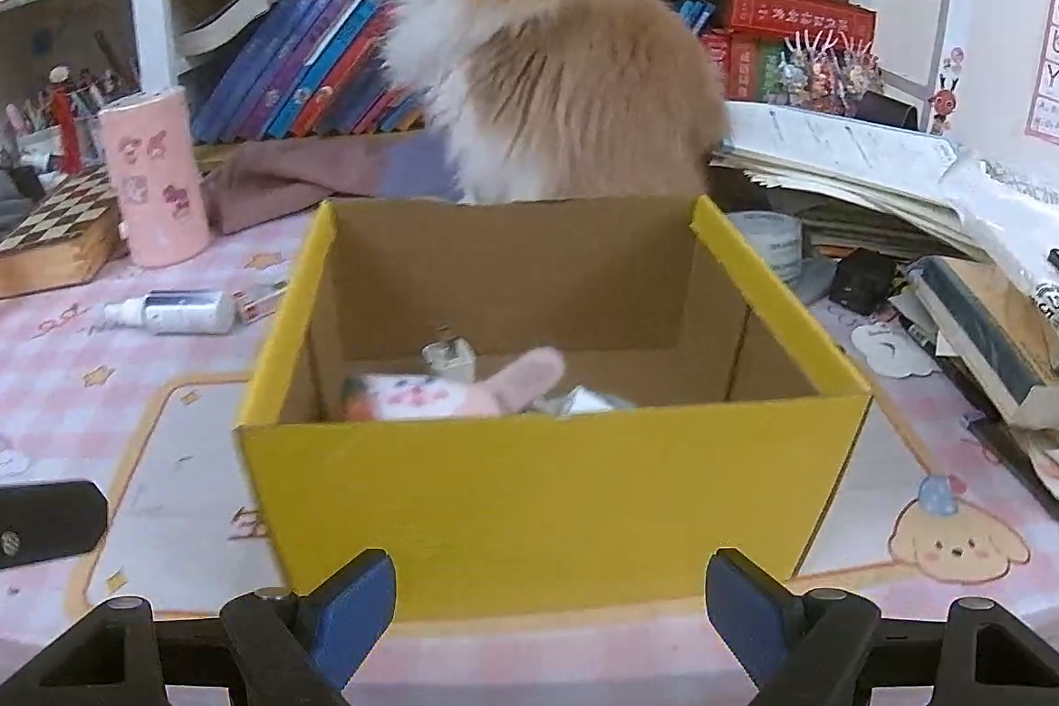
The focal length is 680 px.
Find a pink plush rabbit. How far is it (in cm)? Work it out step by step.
Location: (462, 391)
Endpoints: (345, 409), (563, 375)
Span in pixels = sqrt((563 - 345)**2 + (409 - 375)**2) = 221 px
True span ~ 10.7 cm
Distance from the camera = focal length * true span / span in pixels = 680 * 10.7 / 221 = 32.9 cm
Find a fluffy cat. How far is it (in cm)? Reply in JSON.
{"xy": [553, 61], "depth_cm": 49.2}
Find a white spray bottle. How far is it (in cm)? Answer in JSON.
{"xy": [168, 314], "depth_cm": 46.0}
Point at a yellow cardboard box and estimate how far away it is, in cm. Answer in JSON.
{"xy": [534, 496], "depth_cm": 25.2}
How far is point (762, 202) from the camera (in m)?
0.614
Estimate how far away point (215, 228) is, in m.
0.638
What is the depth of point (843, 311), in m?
0.552
